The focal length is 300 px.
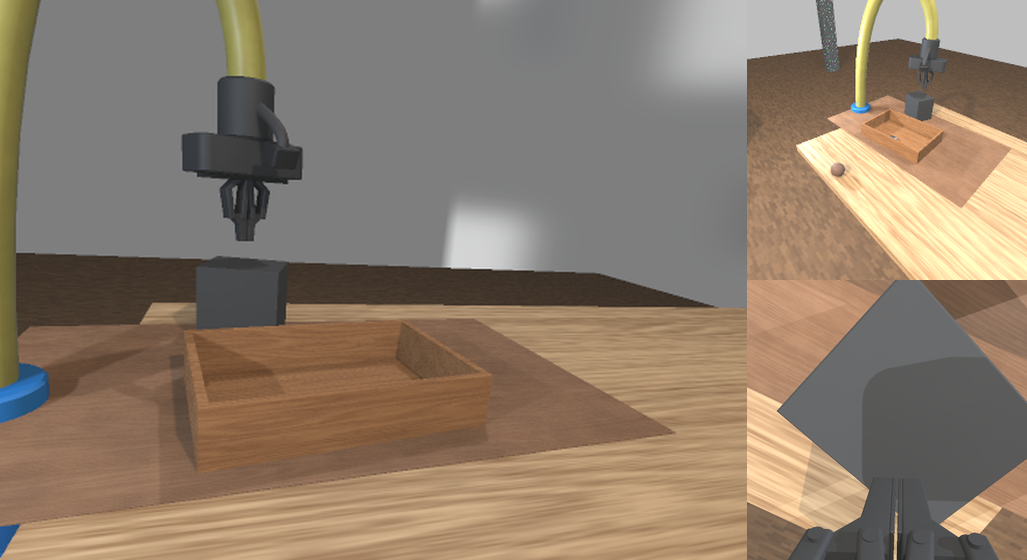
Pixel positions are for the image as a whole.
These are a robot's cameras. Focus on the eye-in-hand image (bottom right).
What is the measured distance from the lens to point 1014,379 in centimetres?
22.2

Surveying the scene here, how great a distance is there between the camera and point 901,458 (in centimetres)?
13.8

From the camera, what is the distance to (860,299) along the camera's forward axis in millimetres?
207

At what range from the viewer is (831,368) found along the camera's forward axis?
12.4 centimetres

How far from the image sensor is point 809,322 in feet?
0.702

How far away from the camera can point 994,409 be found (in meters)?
0.128

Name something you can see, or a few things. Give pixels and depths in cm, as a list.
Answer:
- box (916,404): 12.8 cm

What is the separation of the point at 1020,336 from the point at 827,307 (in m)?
0.139

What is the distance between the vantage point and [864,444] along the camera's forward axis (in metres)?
0.136

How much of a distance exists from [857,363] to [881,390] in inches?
0.59

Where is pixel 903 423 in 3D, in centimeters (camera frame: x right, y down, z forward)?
(0.7, 0.2, 13.2)

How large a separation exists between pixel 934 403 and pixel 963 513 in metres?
0.175

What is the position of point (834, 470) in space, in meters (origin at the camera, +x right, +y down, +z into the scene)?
(-0.046, 0.043, 0.257)

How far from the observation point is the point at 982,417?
0.424ft
